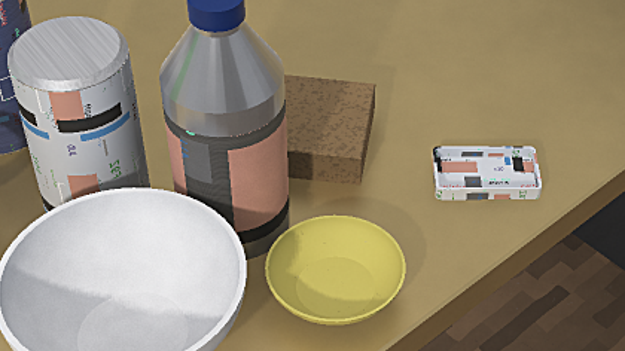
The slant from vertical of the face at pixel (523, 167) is 90 degrees.
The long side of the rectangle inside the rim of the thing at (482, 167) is 6.6 cm.
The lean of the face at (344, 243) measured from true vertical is 49 degrees.
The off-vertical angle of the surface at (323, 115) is 90 degrees.
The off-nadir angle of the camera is 45 degrees.
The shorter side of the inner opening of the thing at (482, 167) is 3.7 cm.
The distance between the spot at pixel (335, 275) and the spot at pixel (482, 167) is 13.7 cm.
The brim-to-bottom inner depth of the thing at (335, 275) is 1.8 cm.
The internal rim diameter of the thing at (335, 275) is 7.9 cm.
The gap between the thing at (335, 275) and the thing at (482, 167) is 6.1 cm.
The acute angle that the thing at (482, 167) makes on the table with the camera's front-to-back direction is 89 degrees.
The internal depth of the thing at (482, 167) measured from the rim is 0.8 cm.
